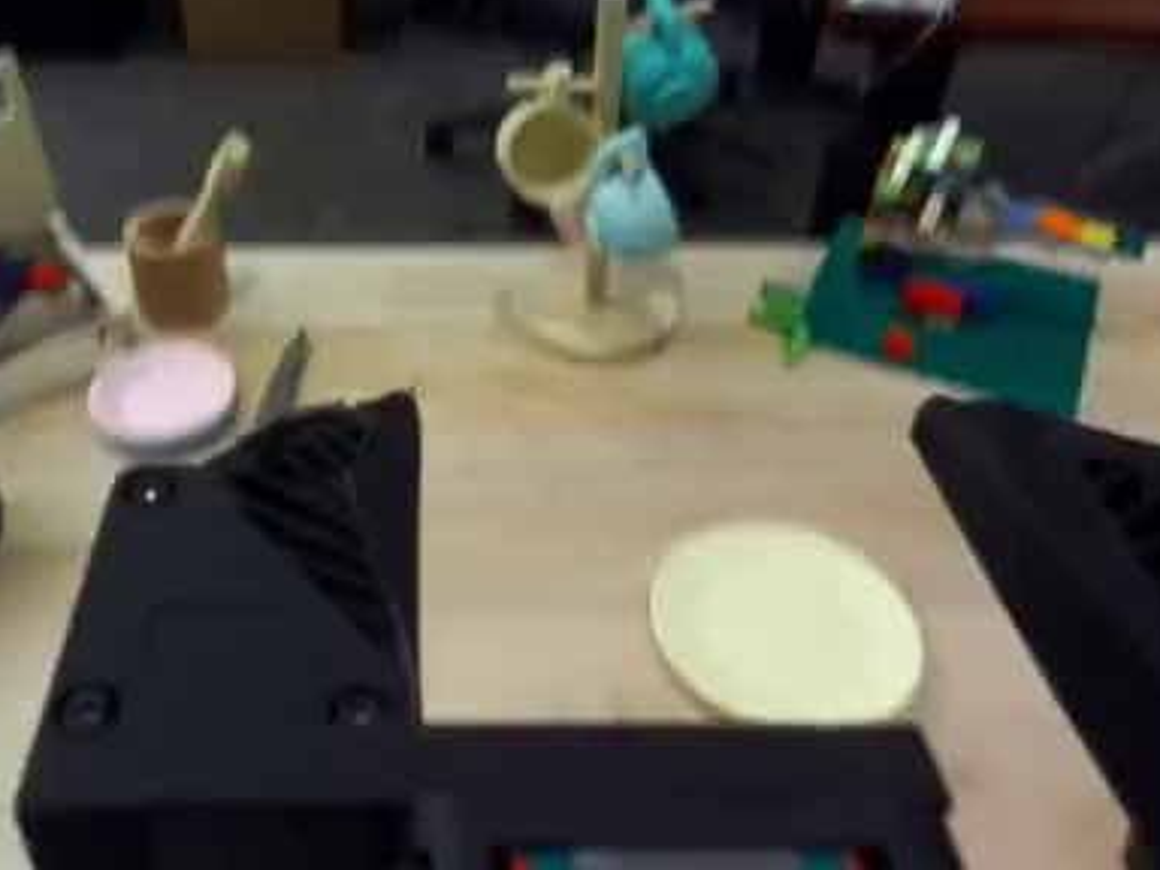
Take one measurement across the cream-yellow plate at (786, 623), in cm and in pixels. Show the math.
True span ≈ 12.0 cm
Opposite edges: (650, 622), (919, 622)
Span in pixels = 919 - 650 = 269 px
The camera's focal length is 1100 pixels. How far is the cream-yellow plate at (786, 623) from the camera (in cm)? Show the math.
Depth = focal length · true span / span in pixels = 1100 · 12.0 / 269 = 49.1 cm
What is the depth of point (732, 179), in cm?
259.8
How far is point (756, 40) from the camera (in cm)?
290.7
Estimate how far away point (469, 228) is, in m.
2.446
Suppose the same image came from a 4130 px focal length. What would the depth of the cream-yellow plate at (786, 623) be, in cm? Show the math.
Depth = focal length · true span / span in pixels = 4130 · 12.0 / 269 = 184.2 cm
